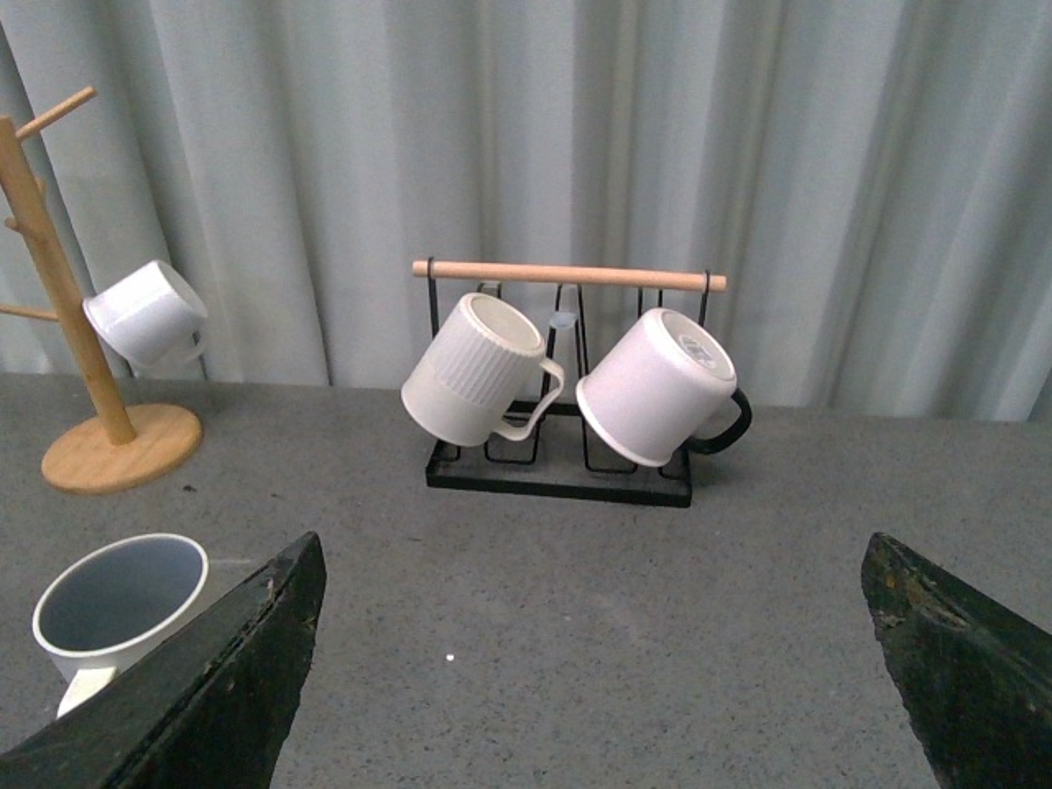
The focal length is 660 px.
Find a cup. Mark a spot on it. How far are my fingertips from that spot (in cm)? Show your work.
Where the fingertips would meet: at (578, 549), depth: about 10.0 cm
Cup: at (480, 360), depth: about 47.7 cm
Forward = object depth - fingertip depth = 47.7 - 10.0 = 37.7 cm
Right of the fingertips: about -4.2 cm
Down from the fingertips: about -5.3 cm
Straight-line distance = sqrt(forward^2 + right^2 + down^2) = sqrt(37.7^2 + (-4.2)^2 + (-5.3)^2) = 38.3 cm
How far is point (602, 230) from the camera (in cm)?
64.3
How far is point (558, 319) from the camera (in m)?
0.49
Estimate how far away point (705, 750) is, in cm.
36.0
